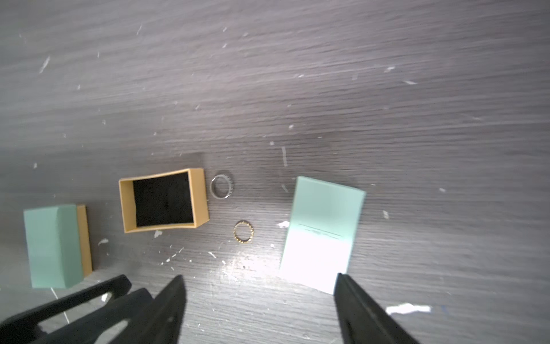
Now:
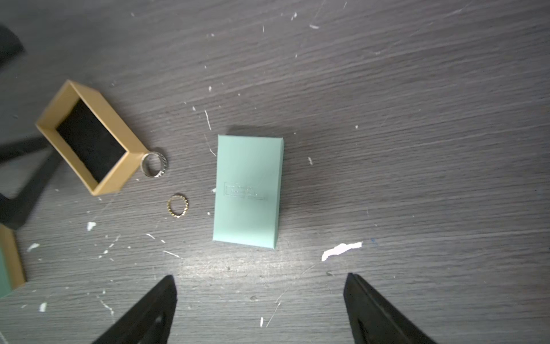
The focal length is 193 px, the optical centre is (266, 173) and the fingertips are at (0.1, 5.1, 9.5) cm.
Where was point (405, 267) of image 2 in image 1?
[475, 342]
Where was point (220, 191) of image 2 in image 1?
[293, 231]
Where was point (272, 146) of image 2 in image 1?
[353, 197]
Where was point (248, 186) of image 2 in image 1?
[322, 232]
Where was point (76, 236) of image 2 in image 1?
[143, 240]
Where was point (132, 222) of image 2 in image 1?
[197, 239]
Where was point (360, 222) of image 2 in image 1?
[432, 286]
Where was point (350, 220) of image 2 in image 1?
[421, 282]
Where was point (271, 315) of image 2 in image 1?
out of view
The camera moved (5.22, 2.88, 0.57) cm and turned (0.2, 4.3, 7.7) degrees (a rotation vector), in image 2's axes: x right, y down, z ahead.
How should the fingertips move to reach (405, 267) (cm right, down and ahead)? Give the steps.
Match in image 1: (475, 342)
Lens distortion: small
Corrected for the turn = (475, 342) rotated by (-0.2, -4.3, -7.7) degrees = (465, 304)
Parallax in x = 465 - 405 = 60 px
Pixels from centre = 465 - 266 = 199 px
Depth = (focal length * move right - pixels from centre * move ahead) / parallax = (193 * 5.22 - 199 * 0.57) / 60 = (1007.46 - 113.43) / 60 = 894.03 / 60 = 14.9 cm
Right of the camera ≈ 10.8 cm
Down from the camera ≈ 6.8 cm
Offset = (right, down, depth) - fingertips = (10.8, 6.8, 14.9) - (0.1, 5.1, 9.5) = (10.7, 1.7, 5.4) cm
Would the fingertips close on that exact spot? no
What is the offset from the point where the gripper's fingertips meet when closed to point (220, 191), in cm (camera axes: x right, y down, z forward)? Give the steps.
Match in image 1: (293, 231)
Lens distortion: small
Corrected for the turn = (293, 231) rotated by (-0.2, -4.3, -7.7) degrees = (286, 228)
Parallax in x = 286 - 220 = 66 px
Pixels from centre = 286 - 266 = 20 px
Depth = (focal length * move right - pixels from centre * move ahead) / parallax = (193 * 5.22 - 20 * 0.57) / 66 = (1007.46 - 11.4) / 66 = 996.06 / 66 = 15.1 cm
Right of the camera = (x - centre x) * depth / focal length = (220 - 266) * 15.1 / 193 = -3.6 cm
Down from the camera = (y - centre y) * depth / focal length = (191 - 173) * 15.1 / 193 = 1.4 cm
Offset = (right, down, depth) - fingertips = (-3.6, 1.4, 15.1) - (0.1, 5.1, 9.5) = (-3.7, -3.7, 5.6) cm
Would the fingertips close on that exact spot? no
